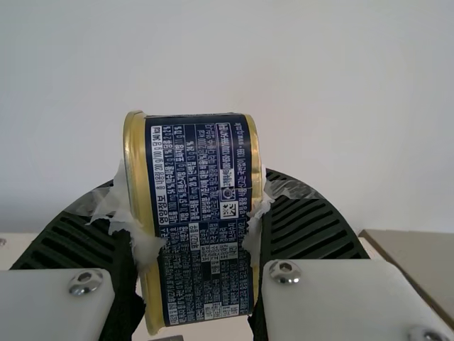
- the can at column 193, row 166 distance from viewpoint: 9.6 centimeters
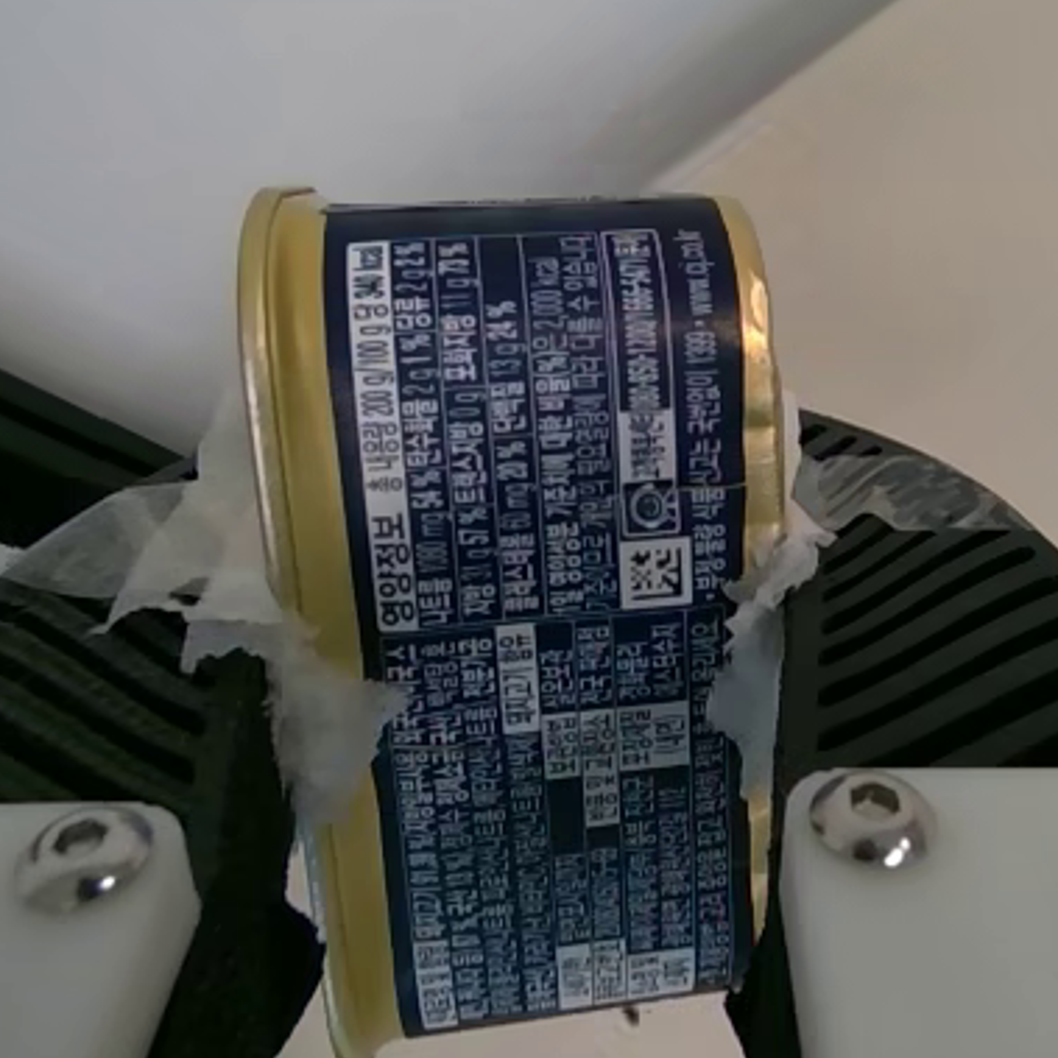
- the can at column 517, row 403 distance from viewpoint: 9.7 centimeters
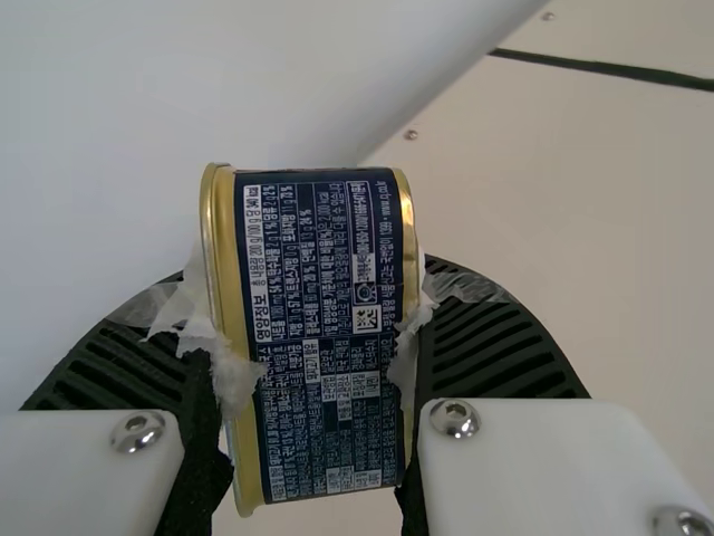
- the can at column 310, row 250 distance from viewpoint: 9.8 centimeters
